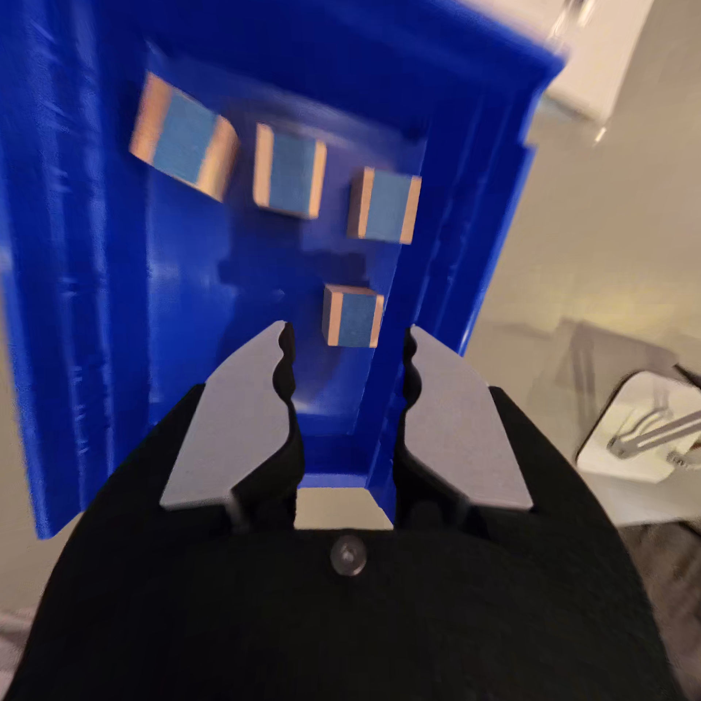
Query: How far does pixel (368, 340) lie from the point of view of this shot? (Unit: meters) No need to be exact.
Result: ~0.22 m
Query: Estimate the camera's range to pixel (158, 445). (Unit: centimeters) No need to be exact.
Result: ~7 cm
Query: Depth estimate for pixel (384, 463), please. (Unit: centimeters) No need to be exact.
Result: ~24 cm
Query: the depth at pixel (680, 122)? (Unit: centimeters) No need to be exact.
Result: ~29 cm
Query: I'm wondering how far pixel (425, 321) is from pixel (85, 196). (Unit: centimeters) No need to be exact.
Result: ~20 cm
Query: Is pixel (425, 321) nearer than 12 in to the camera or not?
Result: yes
